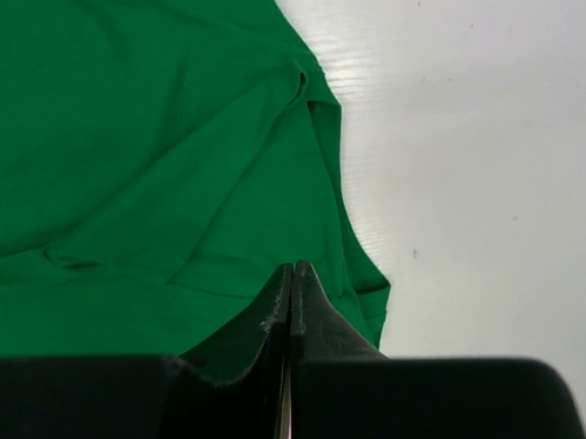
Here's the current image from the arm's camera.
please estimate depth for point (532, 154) 13.3 inches
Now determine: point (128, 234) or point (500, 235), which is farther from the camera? Point (500, 235)
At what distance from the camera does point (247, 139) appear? 11.4 inches
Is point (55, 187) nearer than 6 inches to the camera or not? No
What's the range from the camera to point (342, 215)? 12.6 inches
